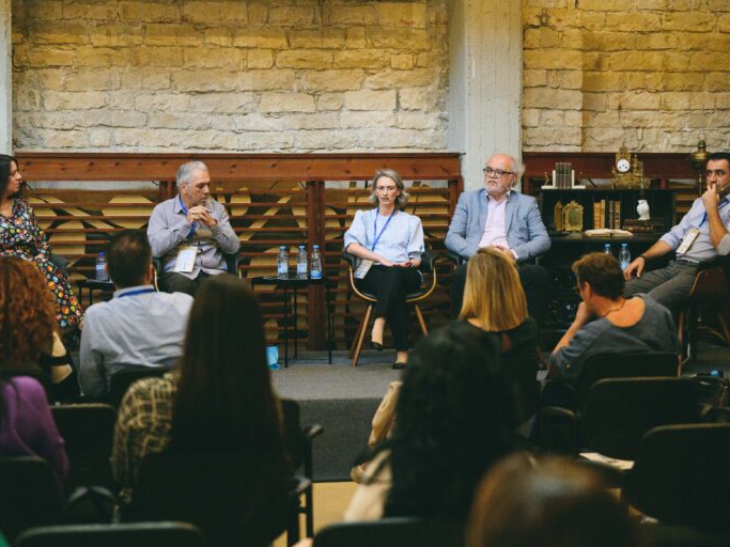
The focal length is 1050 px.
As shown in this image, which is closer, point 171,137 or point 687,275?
point 687,275

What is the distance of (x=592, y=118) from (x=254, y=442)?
6.68m

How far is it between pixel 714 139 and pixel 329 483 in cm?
520

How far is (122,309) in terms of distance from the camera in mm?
3950

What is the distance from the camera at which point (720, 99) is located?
29.1 ft

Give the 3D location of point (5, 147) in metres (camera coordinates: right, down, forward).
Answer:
(-2.56, -0.90, 7.44)

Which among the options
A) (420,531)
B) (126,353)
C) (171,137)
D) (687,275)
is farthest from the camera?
(171,137)

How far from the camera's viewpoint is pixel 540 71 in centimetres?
840

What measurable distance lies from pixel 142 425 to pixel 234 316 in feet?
1.37

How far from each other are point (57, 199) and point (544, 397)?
4.65 m

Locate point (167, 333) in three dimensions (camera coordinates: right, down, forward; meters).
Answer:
(-0.75, 0.23, 3.94)

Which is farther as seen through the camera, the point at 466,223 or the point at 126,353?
the point at 466,223

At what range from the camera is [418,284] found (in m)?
6.89

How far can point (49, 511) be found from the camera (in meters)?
2.49

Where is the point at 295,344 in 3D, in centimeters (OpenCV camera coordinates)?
(-49, 50, 743)

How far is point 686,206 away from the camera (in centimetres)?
837

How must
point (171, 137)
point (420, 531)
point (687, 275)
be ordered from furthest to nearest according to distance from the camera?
point (171, 137) → point (687, 275) → point (420, 531)

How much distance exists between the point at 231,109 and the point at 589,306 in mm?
4541

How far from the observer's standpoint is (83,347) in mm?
4037

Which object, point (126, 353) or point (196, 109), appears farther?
point (196, 109)

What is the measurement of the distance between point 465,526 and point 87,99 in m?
6.75

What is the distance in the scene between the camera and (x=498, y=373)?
2.16m

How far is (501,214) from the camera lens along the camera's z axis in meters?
7.26
